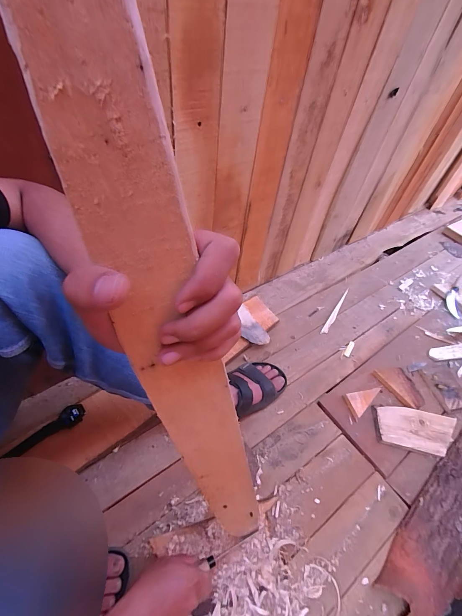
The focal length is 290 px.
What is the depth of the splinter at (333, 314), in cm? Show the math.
Edges: (348, 289), (321, 334)
Actual span ≈ 16.1 cm
Span in the image = √((348 − 321)² + (334 − 289)²) = 52 px
Distance = focal length × actual span ÷ span in the image = 290 × 16.1 ÷ 52 = 89.8 cm
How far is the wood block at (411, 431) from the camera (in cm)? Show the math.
Edges: (377, 421), (453, 438)
Actual span ≈ 17.5 cm
Span in the image = √((453 − 377)² + (438 − 421)²) = 78 px
Distance = focal length × actual span ÷ span in the image = 290 × 17.5 ÷ 78 = 65.1 cm
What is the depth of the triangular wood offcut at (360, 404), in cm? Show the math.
Edges: (347, 406), (380, 388)
Actual span ≈ 9.0 cm
Span in the image = √((380 − 347)² + (406 − 388)²) = 38 px
Distance = focal length × actual span ÷ span in the image = 290 × 9.0 ÷ 38 = 68.7 cm
